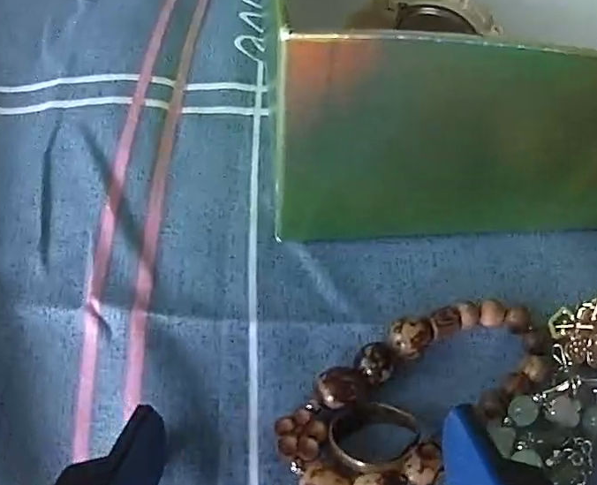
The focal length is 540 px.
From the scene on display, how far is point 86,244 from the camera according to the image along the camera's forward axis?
158mm

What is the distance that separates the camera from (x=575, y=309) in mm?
148

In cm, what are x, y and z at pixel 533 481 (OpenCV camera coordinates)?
(4.1, 4.1, 8.2)

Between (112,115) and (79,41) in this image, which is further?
(79,41)

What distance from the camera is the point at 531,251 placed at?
16.3 cm

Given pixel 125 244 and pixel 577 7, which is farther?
pixel 577 7

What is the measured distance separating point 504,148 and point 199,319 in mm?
93

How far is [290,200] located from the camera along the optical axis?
143mm

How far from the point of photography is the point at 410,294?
15.3cm

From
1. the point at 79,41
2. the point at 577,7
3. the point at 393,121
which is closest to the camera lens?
the point at 393,121

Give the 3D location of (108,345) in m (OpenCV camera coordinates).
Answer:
(-0.052, 0.028, 0.139)

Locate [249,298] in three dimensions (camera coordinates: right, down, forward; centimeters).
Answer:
(-1.4, 1.5, 15.0)

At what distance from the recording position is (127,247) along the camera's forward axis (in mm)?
157

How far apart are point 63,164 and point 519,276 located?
0.512ft

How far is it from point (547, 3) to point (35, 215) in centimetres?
26.9

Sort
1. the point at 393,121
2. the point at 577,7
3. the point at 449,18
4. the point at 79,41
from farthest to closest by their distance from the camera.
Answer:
the point at 577,7 > the point at 79,41 > the point at 449,18 > the point at 393,121

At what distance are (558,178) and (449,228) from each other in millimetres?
36

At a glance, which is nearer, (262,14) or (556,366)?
(556,366)

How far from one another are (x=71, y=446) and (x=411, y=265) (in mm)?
108

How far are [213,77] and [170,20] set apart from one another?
48mm

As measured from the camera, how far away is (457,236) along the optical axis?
16.4cm

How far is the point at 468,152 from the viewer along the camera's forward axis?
131 mm

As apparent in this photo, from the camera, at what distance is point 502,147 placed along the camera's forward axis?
0.424ft
